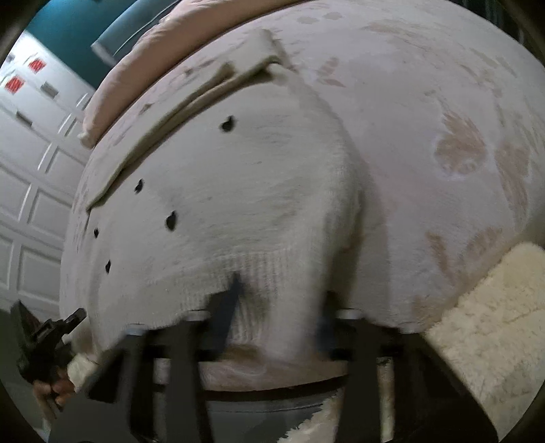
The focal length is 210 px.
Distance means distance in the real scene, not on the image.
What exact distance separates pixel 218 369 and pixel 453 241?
0.637ft

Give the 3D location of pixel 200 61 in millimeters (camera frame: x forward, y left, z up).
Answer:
(432, 204, 447)

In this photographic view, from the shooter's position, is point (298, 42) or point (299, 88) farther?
point (298, 42)

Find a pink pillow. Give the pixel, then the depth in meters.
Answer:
(143, 68), 0.540 meters

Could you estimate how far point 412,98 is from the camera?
0.462 ft

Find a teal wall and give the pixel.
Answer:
[68,27]

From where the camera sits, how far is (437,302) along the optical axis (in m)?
0.09

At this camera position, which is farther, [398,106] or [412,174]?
[398,106]

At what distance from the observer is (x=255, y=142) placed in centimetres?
19.0

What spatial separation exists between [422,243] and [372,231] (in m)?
0.04

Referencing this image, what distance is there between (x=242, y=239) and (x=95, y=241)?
1.163 ft

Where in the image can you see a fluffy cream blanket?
(493, 323)

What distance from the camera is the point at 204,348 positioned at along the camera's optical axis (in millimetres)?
62

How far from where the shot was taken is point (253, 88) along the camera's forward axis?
0.23 m

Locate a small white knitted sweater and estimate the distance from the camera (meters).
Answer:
(238,177), 0.180 meters

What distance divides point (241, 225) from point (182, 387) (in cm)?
12.7

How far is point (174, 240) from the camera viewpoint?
18.8 cm

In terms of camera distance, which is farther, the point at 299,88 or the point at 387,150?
the point at 299,88

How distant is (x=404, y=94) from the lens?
146 millimetres

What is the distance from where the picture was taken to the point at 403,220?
0.12 meters

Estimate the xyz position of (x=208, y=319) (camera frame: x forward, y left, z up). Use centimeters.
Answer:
(7.5, 2.6, -3.9)
